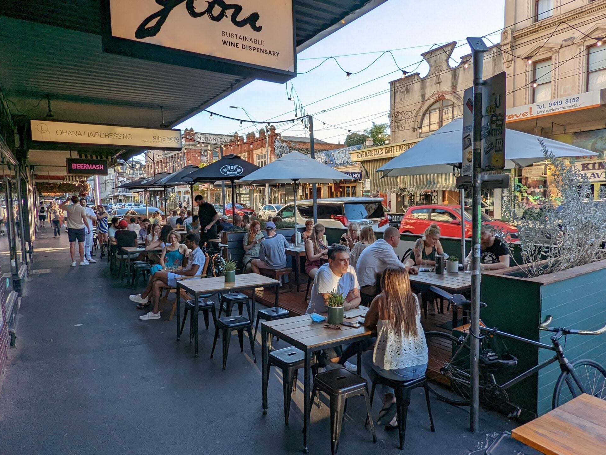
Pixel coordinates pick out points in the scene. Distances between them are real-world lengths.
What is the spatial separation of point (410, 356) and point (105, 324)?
4.67 metres

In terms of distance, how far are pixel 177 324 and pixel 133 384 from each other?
4.35ft

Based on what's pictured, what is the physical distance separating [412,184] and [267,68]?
1221 cm

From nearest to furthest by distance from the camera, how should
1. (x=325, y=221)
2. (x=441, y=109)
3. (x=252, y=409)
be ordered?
1. (x=252, y=409)
2. (x=325, y=221)
3. (x=441, y=109)

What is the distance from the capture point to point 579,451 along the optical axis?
5.46 feet

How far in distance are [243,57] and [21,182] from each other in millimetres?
9741

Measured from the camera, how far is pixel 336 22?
406cm

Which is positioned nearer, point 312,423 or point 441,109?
point 312,423

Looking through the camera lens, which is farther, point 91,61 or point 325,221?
point 325,221

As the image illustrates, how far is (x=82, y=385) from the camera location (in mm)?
3837

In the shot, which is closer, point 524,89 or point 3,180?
point 3,180

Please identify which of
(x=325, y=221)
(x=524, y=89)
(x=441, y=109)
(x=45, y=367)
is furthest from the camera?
(x=441, y=109)

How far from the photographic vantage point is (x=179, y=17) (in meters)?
2.98

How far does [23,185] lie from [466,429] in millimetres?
12368

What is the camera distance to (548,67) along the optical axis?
15864mm

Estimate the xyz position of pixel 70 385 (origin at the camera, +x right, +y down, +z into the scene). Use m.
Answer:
(-2.28, 1.54, 3.85)

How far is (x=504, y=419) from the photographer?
3215 mm

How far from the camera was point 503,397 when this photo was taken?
312cm

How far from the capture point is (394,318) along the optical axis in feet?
9.35

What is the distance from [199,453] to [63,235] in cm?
2236

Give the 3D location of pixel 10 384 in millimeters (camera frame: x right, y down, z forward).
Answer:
(-2882, 1540, 3861)

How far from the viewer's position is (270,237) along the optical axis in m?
6.79

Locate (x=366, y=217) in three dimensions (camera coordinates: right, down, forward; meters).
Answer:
(2.16, -0.34, 13.52)
